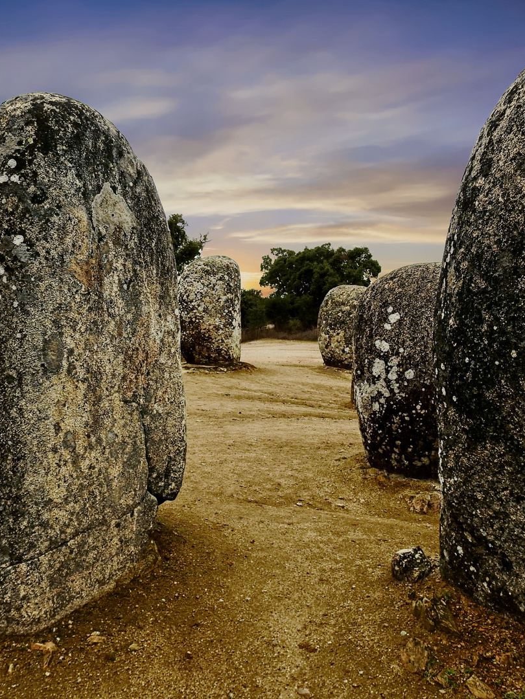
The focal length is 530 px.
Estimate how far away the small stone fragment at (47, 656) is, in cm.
235.0
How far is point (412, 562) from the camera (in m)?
2.84
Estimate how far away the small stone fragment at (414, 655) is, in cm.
223.2
